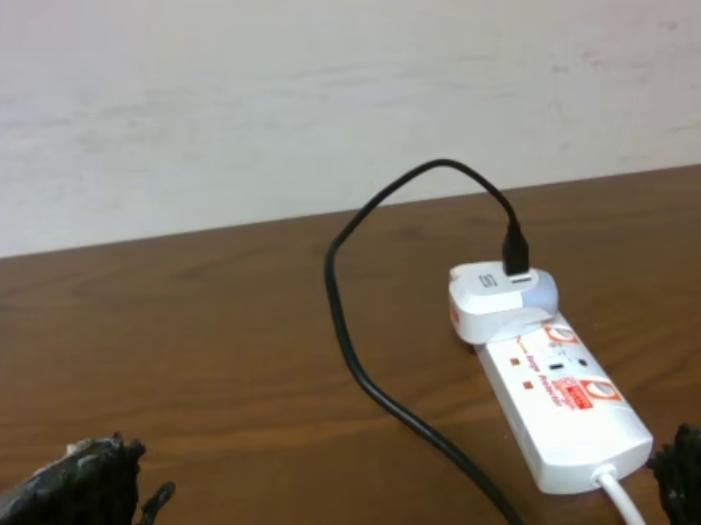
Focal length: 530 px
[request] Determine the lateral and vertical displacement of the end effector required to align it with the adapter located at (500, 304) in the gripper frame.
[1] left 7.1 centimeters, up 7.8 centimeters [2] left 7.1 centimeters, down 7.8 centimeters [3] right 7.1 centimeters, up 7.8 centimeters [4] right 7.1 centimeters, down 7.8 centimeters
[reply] [4] right 7.1 centimeters, down 7.8 centimeters
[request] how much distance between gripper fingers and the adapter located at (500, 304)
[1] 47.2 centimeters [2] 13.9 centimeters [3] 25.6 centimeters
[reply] [3] 25.6 centimeters
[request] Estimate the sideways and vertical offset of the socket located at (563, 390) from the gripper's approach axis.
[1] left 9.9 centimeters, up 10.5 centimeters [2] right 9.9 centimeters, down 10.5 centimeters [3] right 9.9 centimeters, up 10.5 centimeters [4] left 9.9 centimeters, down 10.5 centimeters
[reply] [2] right 9.9 centimeters, down 10.5 centimeters
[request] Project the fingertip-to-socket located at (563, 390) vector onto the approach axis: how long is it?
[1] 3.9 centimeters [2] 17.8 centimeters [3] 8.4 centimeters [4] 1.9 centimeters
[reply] [2] 17.8 centimeters
